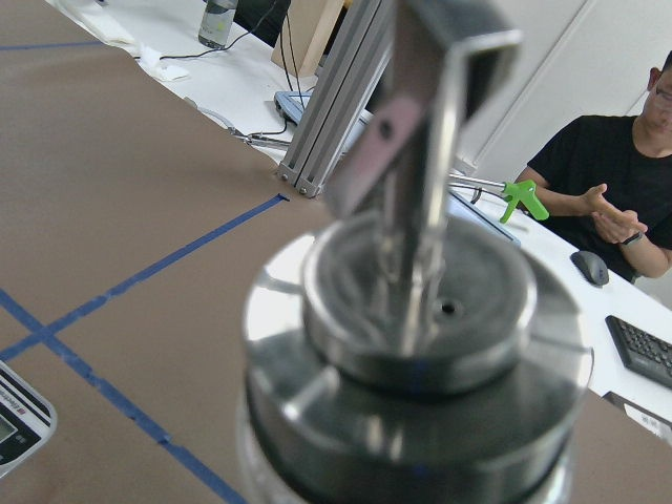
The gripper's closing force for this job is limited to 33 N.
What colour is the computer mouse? Black
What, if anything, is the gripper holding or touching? Nothing that can be seen
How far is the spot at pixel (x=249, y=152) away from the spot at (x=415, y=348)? 63.3 cm
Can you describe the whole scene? A shiny metal device fills the foreground above a brown work surface marked with strips of blue tape. Behind it are a metal upright, a tool with a green handle, and a white desk with a mouse and a keyboard. A person in a black T-shirt is at the right with their hands together.
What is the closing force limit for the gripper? The closing force limit is 33 N.
